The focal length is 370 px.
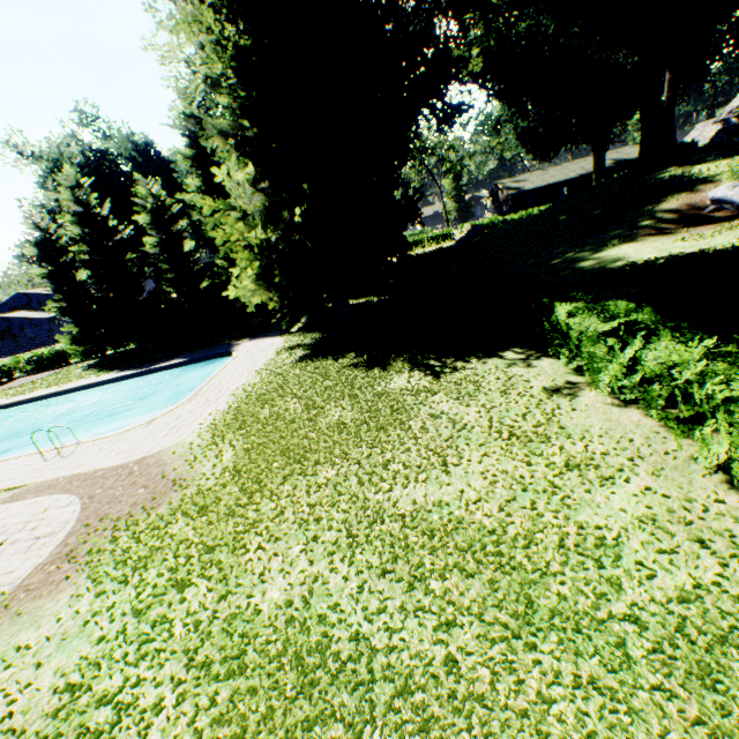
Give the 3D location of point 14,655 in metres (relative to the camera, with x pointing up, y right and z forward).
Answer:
(-4.45, -5.53, 5.75)

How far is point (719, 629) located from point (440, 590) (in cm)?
293

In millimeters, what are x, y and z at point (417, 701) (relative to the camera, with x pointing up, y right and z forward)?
(-3490, 504, 3885)

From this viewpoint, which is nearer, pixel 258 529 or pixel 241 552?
pixel 241 552

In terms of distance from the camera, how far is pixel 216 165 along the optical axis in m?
26.1

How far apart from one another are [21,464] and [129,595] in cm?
1115

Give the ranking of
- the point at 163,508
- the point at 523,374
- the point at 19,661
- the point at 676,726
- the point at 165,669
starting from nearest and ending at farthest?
the point at 676,726, the point at 165,669, the point at 19,661, the point at 163,508, the point at 523,374

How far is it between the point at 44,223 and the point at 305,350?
26915 millimetres

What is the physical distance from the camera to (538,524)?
559cm

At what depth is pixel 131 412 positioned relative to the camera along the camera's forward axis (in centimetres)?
2422

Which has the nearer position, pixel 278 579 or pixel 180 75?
pixel 278 579

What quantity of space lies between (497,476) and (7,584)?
32.3 ft

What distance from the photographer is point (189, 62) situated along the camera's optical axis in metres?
17.6

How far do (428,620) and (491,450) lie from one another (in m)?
3.65

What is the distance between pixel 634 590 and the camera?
4.41 metres

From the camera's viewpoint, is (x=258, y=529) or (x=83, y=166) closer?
(x=258, y=529)

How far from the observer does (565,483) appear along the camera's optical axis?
6223 millimetres

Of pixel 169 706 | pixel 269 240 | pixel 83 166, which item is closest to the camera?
pixel 169 706

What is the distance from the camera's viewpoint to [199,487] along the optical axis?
8.83 m

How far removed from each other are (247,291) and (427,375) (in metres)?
11.4

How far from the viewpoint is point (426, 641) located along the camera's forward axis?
14.6 ft

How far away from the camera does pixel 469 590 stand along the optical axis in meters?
4.91

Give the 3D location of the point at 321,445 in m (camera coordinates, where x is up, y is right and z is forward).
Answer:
(-1.90, -1.20, 9.29)
